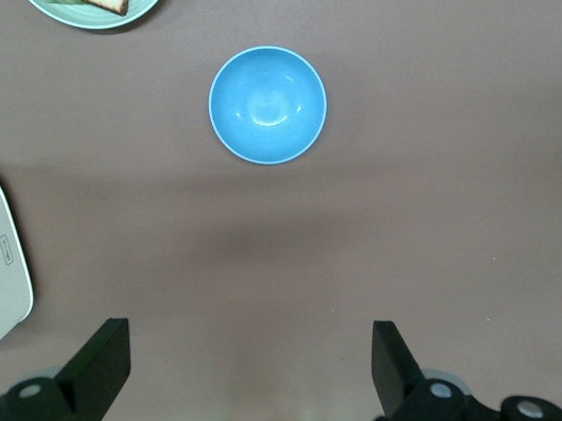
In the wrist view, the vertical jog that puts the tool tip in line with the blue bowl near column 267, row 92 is thirteen centimetres up.
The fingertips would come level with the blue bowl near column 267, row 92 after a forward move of thirty-five centimetres.
